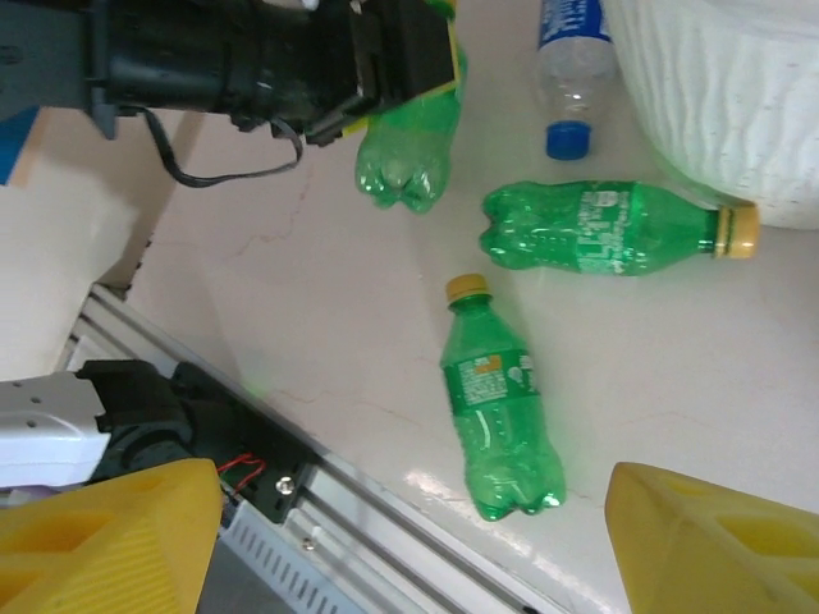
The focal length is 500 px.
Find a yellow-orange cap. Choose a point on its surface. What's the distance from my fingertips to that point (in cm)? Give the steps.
Where the fingertips would meet: at (414, 486), depth ≈ 9.4 cm
Yellow-orange cap: at (470, 284), depth ≈ 35.0 cm
Ahead = object depth − fingertip depth = 35.0 − 9.4 = 25.6 cm
Right of the fingertips ≈ 4.3 cm
Down from the fingertips ≈ -4.9 cm
Total distance = √(ahead² + right² + down²) = √(25.6² + 4.3² + (-4.9)²) = 26.4 cm
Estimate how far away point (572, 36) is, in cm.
33.6
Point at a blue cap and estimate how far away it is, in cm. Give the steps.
Pixel: (567, 137)
Opposite edges: (547, 139), (589, 142)
Apparent size = √((589 − 547)² + (142 − 139)²) = 42 px
Actual size ≈ 2.9 cm
Distance = focal length × actual size ÷ apparent size = 500 × 2.9 ÷ 42 = 34.5 cm
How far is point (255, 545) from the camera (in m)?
0.440
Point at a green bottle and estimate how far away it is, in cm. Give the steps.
Pixel: (513, 463)
Opposite edges: (458, 278), (524, 512)
Apparent size = √((524 − 458)² + (512 − 278)²) = 243 px
Actual size ≈ 15.6 cm
Distance = focal length × actual size ÷ apparent size = 500 × 15.6 ÷ 243 = 32.1 cm
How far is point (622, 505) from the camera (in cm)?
8.8
